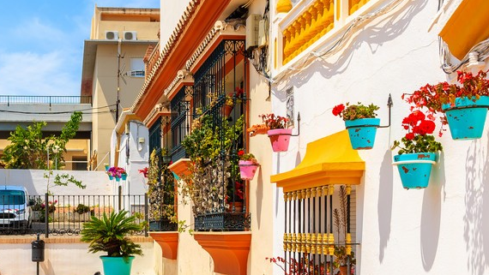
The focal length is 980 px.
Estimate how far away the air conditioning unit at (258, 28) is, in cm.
906.2
